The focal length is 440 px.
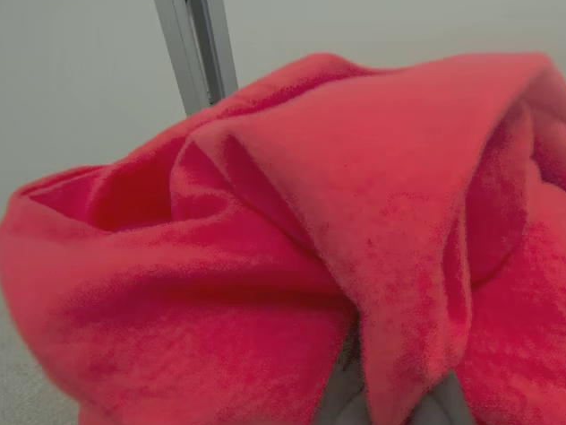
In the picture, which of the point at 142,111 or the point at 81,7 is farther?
the point at 142,111

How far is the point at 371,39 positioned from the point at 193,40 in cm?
23.9

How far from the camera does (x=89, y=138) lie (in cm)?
57.1

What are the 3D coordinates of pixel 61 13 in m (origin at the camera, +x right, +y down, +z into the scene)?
(-0.209, -0.190, 0.502)

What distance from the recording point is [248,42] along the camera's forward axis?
1.894 feet

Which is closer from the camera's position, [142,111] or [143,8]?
[143,8]

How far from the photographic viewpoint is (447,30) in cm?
66.2

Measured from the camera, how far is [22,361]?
227 millimetres

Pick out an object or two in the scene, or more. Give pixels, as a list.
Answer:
- clothing [350, 220]

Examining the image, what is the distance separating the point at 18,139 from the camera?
0.545 m

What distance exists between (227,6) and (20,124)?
25.4 centimetres

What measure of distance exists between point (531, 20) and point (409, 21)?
248mm

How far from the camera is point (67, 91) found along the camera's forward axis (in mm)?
539

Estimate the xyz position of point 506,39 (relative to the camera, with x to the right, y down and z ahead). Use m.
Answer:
(0.369, -0.291, 0.699)

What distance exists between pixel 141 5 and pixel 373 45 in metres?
0.296

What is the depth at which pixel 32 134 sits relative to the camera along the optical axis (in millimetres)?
548

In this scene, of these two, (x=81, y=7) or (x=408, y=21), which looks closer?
(x=81, y=7)

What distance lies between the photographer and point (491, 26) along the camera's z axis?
679mm
